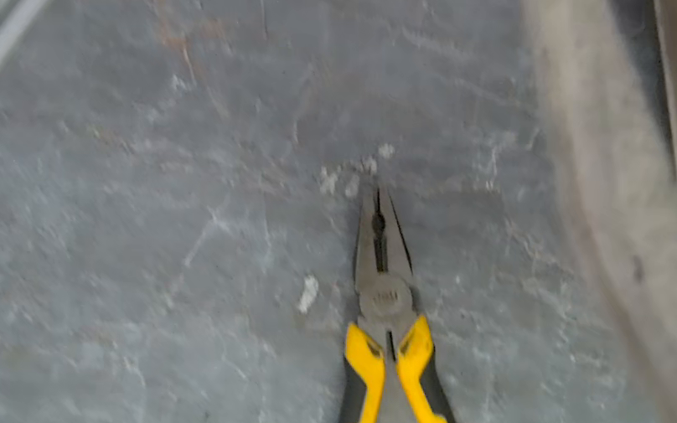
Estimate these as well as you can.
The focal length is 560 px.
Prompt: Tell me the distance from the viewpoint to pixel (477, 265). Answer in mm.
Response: The depth is 240 millimetres.

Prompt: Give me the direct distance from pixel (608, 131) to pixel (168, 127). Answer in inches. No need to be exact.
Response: 8 inches

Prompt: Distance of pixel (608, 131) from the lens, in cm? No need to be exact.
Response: That's 25 centimetres.

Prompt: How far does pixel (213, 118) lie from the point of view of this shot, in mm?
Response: Approximately 253 millimetres.

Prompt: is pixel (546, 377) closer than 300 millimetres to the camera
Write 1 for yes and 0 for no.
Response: 1

